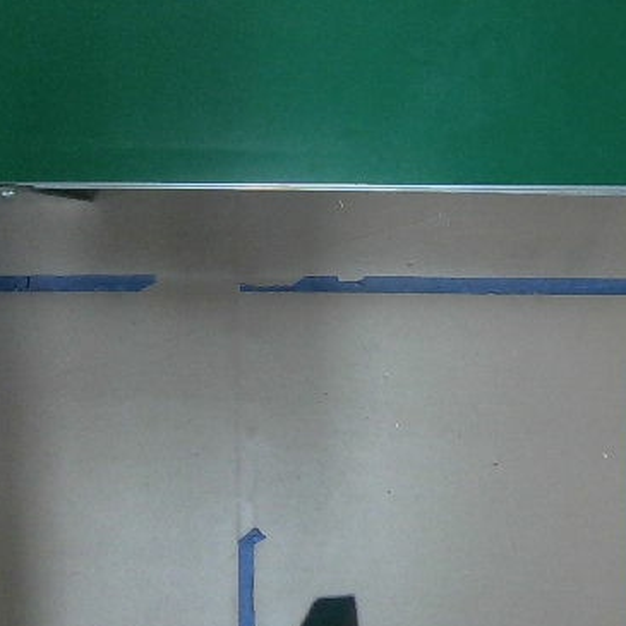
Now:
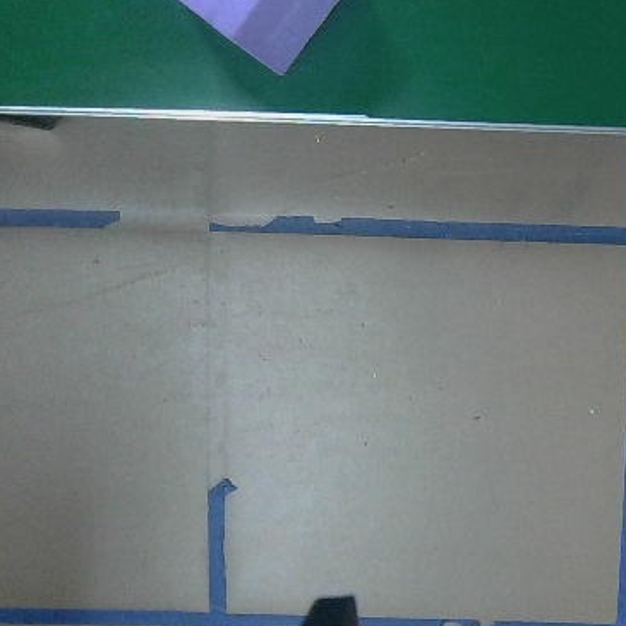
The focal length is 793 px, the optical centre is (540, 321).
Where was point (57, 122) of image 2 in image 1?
[96, 195]
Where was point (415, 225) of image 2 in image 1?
[433, 282]
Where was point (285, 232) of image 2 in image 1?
[311, 291]
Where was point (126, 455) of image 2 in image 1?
[159, 507]
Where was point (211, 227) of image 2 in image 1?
[241, 288]
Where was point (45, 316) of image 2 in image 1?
[84, 376]
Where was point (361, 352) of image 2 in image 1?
[383, 403]
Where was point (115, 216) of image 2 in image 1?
[151, 280]
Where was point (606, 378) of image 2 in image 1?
[618, 423]
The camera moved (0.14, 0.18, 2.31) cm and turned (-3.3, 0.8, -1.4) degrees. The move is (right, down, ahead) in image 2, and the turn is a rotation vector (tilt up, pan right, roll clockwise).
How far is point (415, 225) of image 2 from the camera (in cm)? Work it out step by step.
Same point in image 1: (433, 282)
Lens distortion: small
Without the rotation = (433, 282) rotated by (3.3, -0.8, 1.4) degrees = (423, 233)
Shift in x = 423 - 415 = 8 px, too small to triangulate
Depth ≈ 45.7 cm
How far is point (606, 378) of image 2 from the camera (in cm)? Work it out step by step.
Same point in image 1: (618, 423)
Lens distortion: small
Without the rotation = (618, 423) rotated by (3.3, -0.8, 1.4) degrees = (604, 378)
Shift in x = 604 - 606 = -2 px, too small to triangulate
Depth ≈ 46.7 cm
